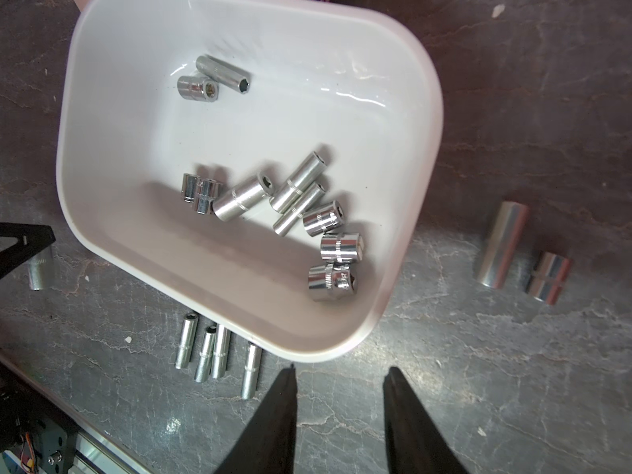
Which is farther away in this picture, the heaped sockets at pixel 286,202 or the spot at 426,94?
the heaped sockets at pixel 286,202
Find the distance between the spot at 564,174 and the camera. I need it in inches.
5.7 inches
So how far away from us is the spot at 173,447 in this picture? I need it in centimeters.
28.7 centimeters
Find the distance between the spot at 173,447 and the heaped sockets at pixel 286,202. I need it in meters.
0.268 meters
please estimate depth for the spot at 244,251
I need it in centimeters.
23.2 centimeters
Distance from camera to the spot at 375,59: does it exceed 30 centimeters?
no
